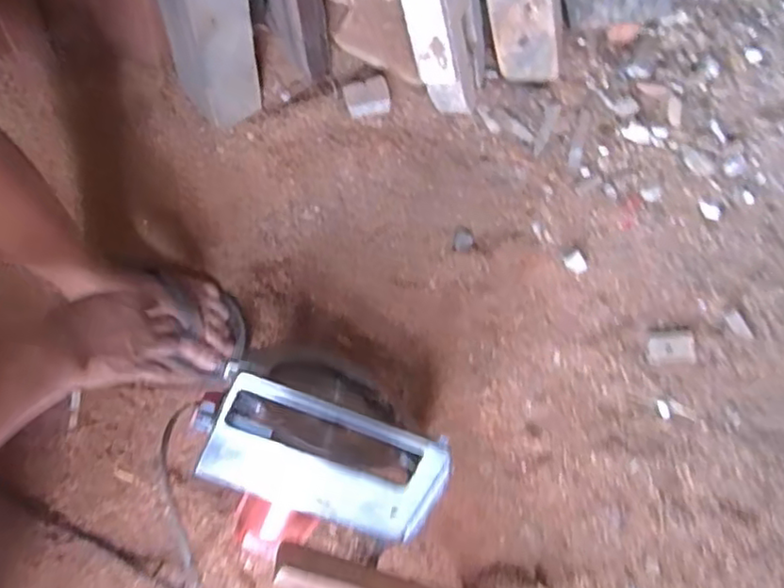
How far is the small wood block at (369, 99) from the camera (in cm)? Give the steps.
Edges: (345, 105), (389, 91)
Real size ≈ 6.5 cm
Apparent size = √((389 - 345)² + (105 - 91)²) = 46 px
Focal length ≈ 640 px
Depth = focal length × real size / apparent size = 640 × 6.5 / 46 = 90.4 cm
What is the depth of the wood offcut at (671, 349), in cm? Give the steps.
Edges: (646, 347), (695, 347)
Real size ≈ 6.2 cm
Apparent size = 695 - 646 = 49 px
Depth = focal length × real size / apparent size = 640 × 6.2 / 49 = 81.0 cm
